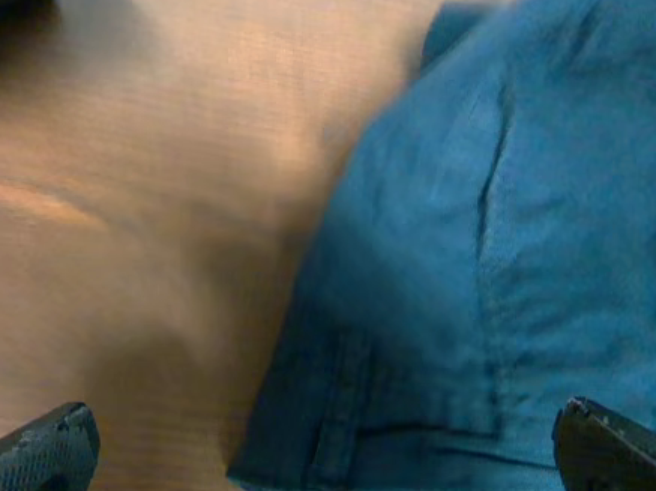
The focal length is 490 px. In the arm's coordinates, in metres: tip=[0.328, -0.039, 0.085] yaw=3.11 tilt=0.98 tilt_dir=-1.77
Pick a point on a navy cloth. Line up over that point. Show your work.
Navy cloth: at (556, 256)
Spot straight below the gripper: (259, 471)
Offset right in the image ≈ 0.150 m
Offset up in the image ≈ 0.110 m
Image right, in the arm's axes = (cos(yaw), sin(yaw)) = (cos(3.11), sin(3.11)) = (-1.000, 0.032)
Image up, in the arm's axes = (-sin(yaw), cos(yaw)) = (-0.032, -1.000)
Move = offset right * image right + offset up * image up = 0.150 * (-1.000, 0.032) + 0.110 * (-0.032, -1.000) = (-0.154, -0.105) m
Target = tip + move = (0.328, -0.039) + (-0.154, -0.105) = (0.174, -0.144) m
Distance to move = sqrt((-0.154)^2 + (-0.105)^2) = 0.186 m
Lined up before moving (within 0.02 m)? 0.186 >= 0.02, so no
